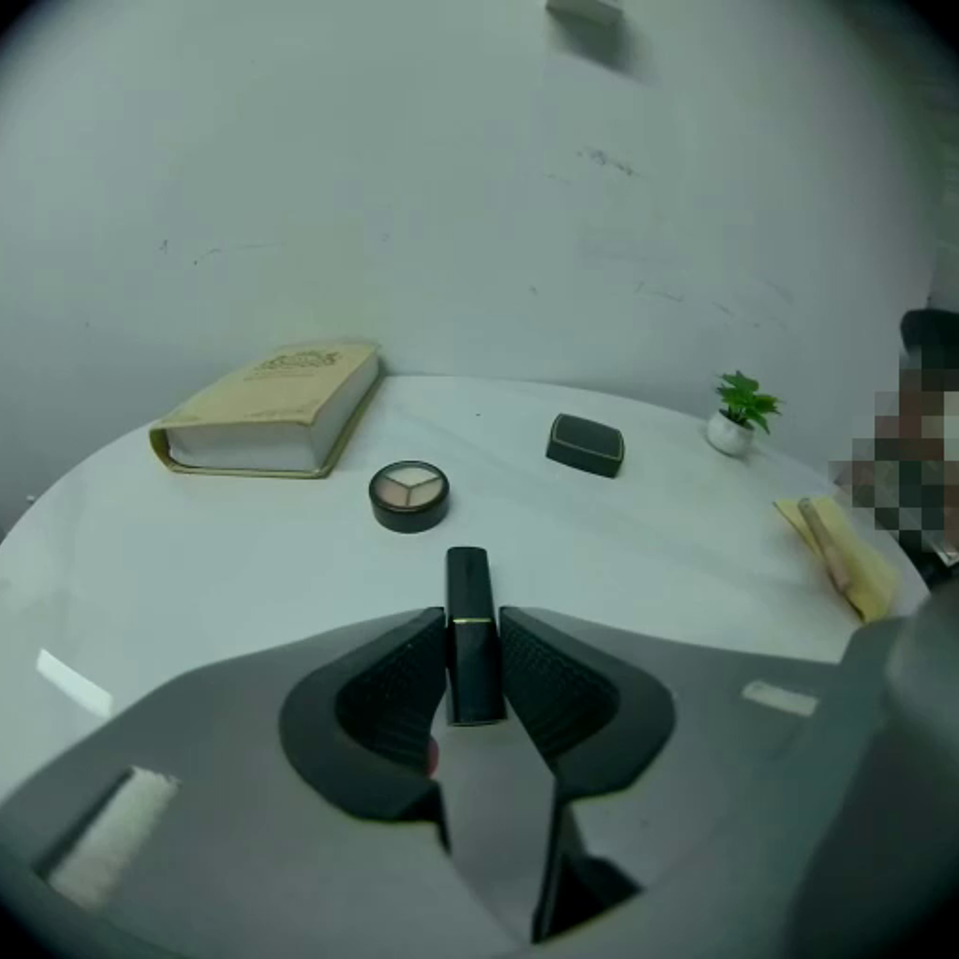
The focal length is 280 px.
Q1. Give me the width of the round eyeshadow pot located at 411,491, please.
A) 9.4 cm
B) 4.7 cm
C) 38.4 cm
D) 19.0 cm
A1. B

